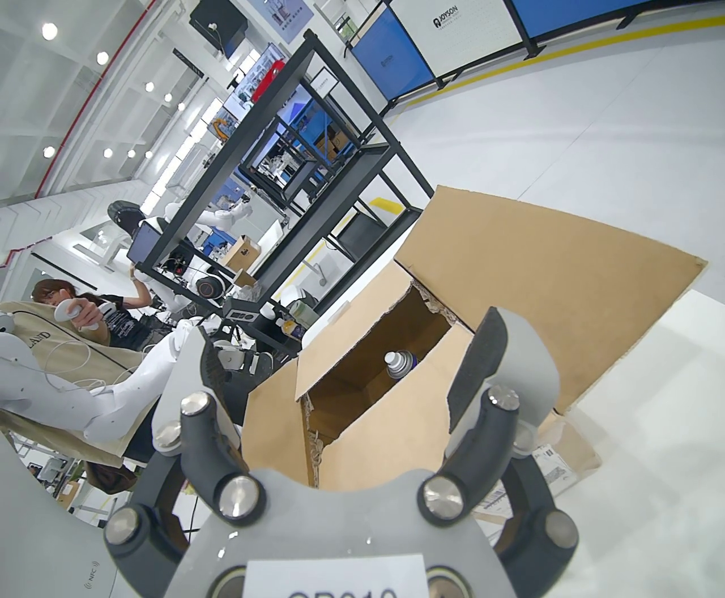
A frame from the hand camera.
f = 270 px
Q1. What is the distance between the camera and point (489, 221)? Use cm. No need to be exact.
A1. 27cm

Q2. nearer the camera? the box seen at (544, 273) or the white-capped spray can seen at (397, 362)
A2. the box

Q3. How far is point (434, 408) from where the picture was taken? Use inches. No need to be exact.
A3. 9in

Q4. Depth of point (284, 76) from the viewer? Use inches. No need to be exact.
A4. 26in

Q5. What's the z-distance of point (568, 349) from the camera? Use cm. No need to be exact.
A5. 18cm

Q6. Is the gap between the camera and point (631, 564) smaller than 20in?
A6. yes

